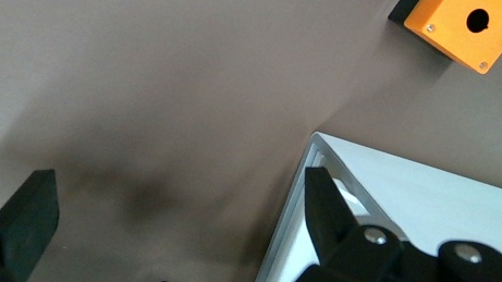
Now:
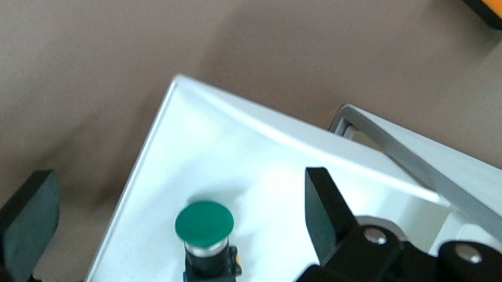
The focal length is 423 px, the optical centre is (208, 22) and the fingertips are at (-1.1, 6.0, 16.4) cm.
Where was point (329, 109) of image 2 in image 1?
[302, 137]
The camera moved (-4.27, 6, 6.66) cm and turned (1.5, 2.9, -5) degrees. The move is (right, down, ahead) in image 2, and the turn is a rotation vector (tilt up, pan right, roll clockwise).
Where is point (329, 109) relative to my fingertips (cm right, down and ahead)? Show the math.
Match in image 1: (302, 137)
Lens distortion: small
With the camera's turn undone = (302, 137) rotated by (-1.5, -2.9, 5) degrees = (270, 155)
Parallax in x = 270 - 329 = -59 px
Pixels from centre = 270 - 208 = 62 px
Depth = (focal length * move right - pixels from centre * move ahead) / parallax = (423 * (-4.27) - 62 * 6.66) / (-59) = (-1806.21 - 412.92) / (-59) = -2219.13 / (-59) = 37.6 cm
Right of the camera = (x - centre x) * depth / focal length = (329 - 208) * 37.6 / 423 = 10.8 cm
Down from the camera = (y - centre y) * depth / focal length = (109 - 22) * 37.6 / 423 = 7.7 cm
Offset = (right, down, depth) - fingertips = (10.8, 7.7, 37.6) - (-1.1, 6.0, 16.4) = (11.9, 1.7, 21.2) cm
Between the fingers? no
